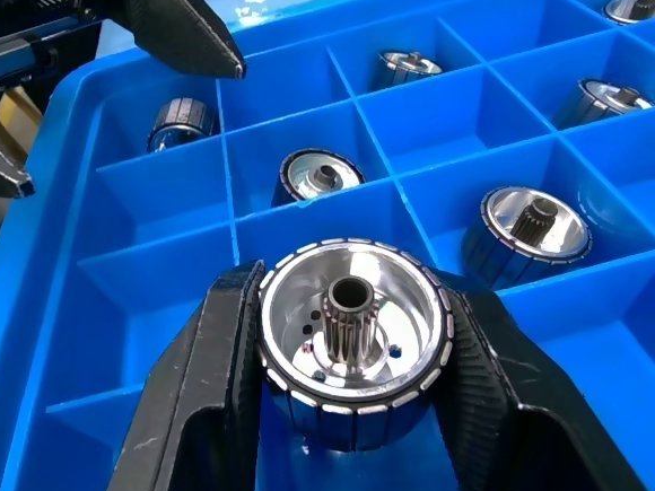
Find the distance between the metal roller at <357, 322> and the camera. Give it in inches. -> 3.0 in
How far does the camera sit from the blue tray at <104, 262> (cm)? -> 14.0 cm
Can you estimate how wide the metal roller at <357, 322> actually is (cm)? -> 3.4 cm
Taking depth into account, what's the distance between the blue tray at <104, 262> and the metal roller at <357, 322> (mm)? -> 95 mm
